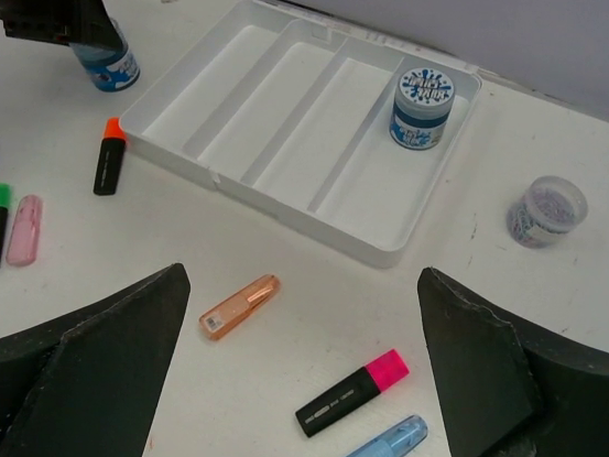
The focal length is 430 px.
Quick check: the blue-labelled jar at (424, 96) wider than 8 centimetres? Reply YES or NO.

NO

how wide the pink cap at (388, 370) is? A rough figure will do. Reply in plain English.

I'd put it at 3 centimetres.

How big is the blue-labelled jar at (424, 96) along its longest side? A rough figure will do. Reply in plain English.

Looks like 9 centimetres.

which is deeper the white tray or the orange highlighter at (228, 313)
Reply in plain English.

The white tray lies farther out.

Tell me which of the pink cap at (388, 370) and the blue-labelled jar at (424, 96) sits nearer to the lens. Reply in plain English.

Pretty sure it's the pink cap.

How long would a straight line from the orange highlighter at (228, 313) to the blue-labelled jar at (424, 96) be? A rough figure will do. Reply in plain English.

Somewhere around 30 centimetres.

